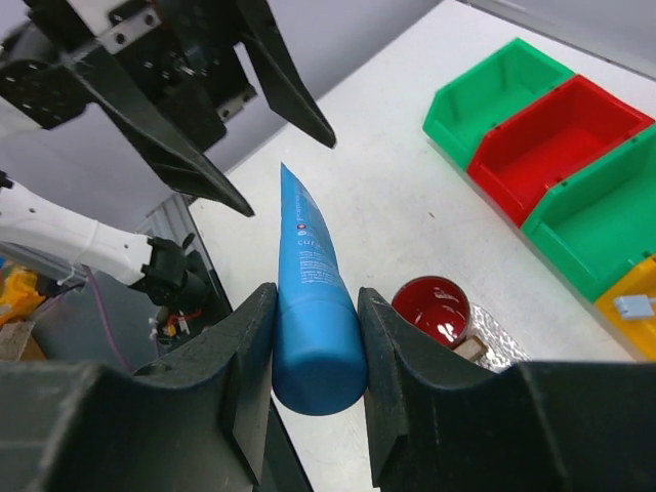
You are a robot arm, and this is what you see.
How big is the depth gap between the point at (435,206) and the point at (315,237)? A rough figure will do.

Approximately 441 mm.

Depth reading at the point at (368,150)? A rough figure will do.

I'd estimate 721 mm.

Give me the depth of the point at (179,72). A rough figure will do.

About 255 mm from the camera.

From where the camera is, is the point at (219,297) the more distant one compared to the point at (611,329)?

yes

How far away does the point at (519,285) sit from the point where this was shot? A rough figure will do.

Estimated at 505 mm.

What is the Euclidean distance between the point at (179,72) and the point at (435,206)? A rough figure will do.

Roughly 441 mm in a straight line.

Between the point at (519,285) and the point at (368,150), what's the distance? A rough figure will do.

Around 351 mm.

